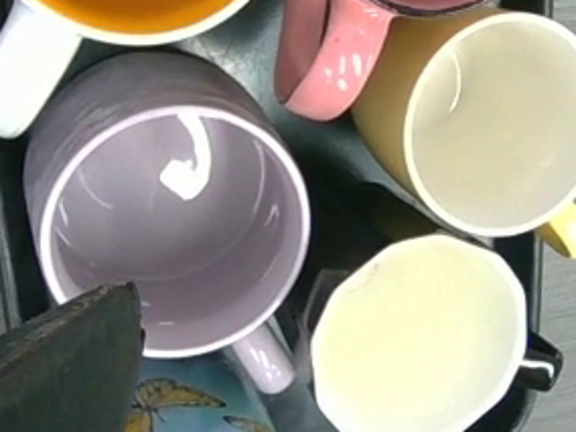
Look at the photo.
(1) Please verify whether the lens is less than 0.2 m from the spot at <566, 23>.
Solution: no
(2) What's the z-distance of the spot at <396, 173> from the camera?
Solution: Depth: 0.326 m.
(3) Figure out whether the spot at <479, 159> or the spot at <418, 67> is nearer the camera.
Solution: The spot at <418, 67> is closer to the camera.
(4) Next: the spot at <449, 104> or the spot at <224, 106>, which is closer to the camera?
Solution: The nearer one is the spot at <224, 106>.
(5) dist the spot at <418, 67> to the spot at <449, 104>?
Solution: ~0.068 m
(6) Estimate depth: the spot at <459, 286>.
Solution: The depth is 0.311 m.
